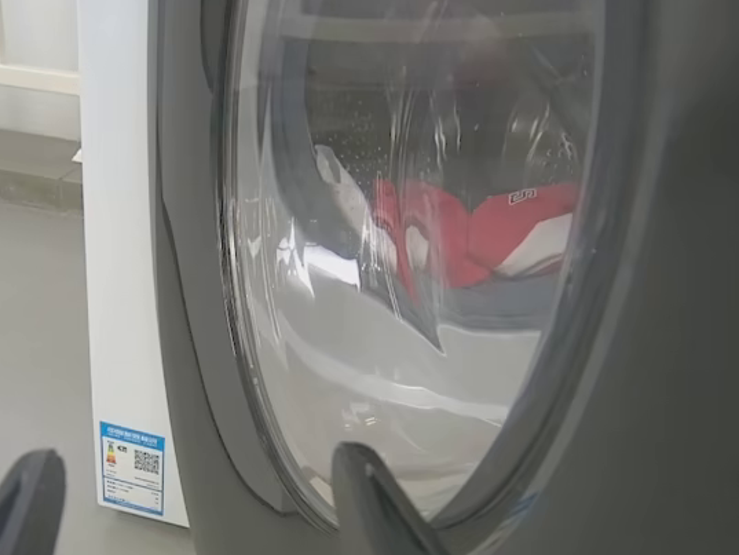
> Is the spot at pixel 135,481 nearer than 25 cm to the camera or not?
no
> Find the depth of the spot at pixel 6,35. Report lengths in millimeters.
around 1075 mm
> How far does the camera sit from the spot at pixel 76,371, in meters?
around 0.765 m
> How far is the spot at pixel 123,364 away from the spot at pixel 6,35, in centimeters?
around 81.8 cm
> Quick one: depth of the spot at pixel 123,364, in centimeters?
around 53.7 cm
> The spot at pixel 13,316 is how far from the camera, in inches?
around 32.8 in
